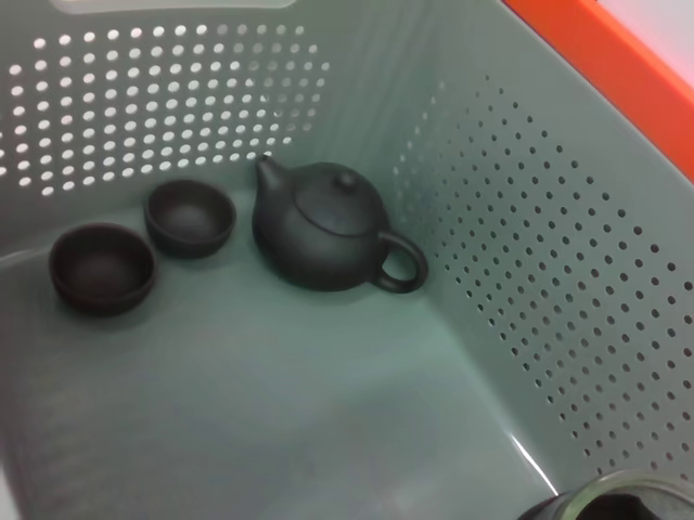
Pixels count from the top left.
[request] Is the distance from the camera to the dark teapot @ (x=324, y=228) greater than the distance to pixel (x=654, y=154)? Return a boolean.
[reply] true
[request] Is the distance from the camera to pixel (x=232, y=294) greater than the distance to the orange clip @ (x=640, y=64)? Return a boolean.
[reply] true
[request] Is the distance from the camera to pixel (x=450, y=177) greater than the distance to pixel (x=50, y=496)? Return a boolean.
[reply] true
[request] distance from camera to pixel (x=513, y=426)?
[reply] 373 millimetres
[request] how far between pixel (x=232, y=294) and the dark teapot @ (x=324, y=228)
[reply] 63 millimetres
